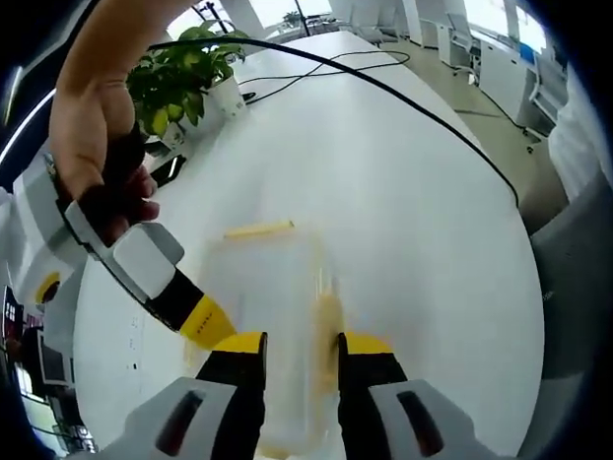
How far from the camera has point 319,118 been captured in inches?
13.67

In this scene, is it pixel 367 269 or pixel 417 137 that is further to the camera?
pixel 417 137

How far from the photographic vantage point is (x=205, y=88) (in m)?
0.364

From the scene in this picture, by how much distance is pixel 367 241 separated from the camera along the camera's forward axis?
0.210 metres

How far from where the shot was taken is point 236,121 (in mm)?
453

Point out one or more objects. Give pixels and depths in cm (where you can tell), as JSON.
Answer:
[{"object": "grey chair", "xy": [582, 249]}, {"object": "black cable", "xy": [385, 87]}, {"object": "potted green plant", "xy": [188, 77], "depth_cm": 30.6}, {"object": "white table", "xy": [415, 210], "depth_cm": 21.0}, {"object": "clear plastic container", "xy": [277, 279]}]

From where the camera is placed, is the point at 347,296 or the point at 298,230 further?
the point at 298,230

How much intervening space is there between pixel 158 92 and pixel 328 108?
370 millimetres

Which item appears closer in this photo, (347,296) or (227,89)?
(347,296)

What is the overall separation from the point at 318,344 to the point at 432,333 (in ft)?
0.353

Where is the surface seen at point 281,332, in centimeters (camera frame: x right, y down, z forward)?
(-2.5, 10.2, 18.9)

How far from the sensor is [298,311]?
0.195 metres

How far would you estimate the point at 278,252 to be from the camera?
0.770 feet

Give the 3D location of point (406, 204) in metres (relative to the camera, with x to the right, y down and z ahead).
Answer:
(0.114, -0.030, 0.217)

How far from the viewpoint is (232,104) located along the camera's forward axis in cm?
42.2

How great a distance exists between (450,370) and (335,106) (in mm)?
445

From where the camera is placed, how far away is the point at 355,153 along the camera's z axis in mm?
278

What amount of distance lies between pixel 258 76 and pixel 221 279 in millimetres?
789
